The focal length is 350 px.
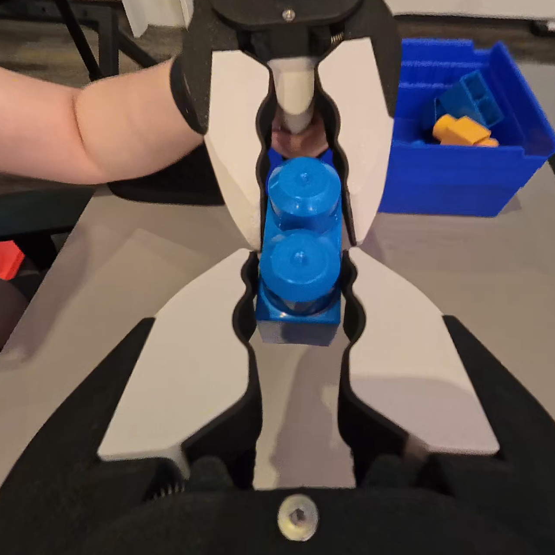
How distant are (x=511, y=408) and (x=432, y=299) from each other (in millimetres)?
290

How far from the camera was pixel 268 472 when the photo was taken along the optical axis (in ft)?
0.872

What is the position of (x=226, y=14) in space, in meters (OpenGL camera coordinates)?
(-0.021, 0.118, -0.157)

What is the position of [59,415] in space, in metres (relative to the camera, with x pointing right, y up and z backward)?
(-0.042, -0.027, -0.073)

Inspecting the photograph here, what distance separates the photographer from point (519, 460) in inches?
2.29

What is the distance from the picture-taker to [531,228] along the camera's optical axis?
376mm

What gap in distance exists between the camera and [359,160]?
14.3cm

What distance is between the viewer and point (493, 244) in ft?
1.205

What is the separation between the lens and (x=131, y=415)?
0.235ft

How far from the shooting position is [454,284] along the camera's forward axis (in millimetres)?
343

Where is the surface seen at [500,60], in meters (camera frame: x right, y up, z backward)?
(0.274, 0.264, -0.399)

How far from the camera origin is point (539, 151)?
12.57 inches

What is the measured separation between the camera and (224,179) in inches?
5.91
